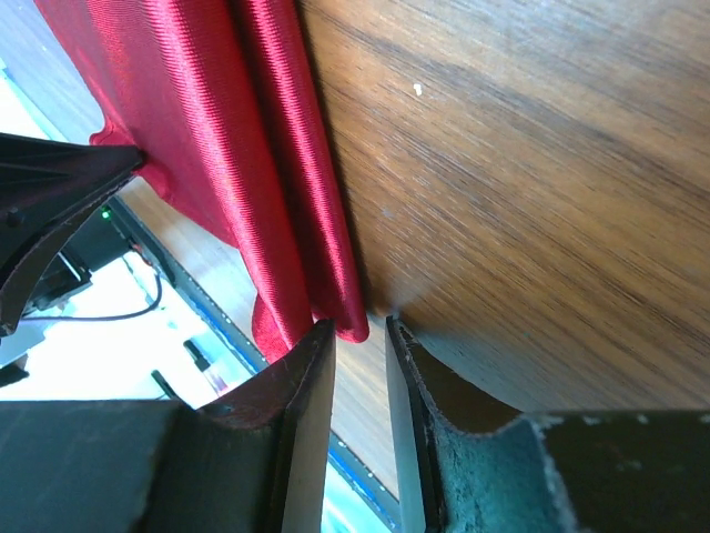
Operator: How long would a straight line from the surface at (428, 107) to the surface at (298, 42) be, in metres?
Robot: approximately 0.035 m
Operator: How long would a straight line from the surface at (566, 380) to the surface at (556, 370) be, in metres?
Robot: approximately 0.003 m
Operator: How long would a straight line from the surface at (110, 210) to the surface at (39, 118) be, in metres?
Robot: approximately 0.248 m
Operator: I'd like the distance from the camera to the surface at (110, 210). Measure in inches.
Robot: approximately 19.6 in
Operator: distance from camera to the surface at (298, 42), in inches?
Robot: approximately 3.7 in
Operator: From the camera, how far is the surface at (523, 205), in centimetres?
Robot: approximately 7.9 cm
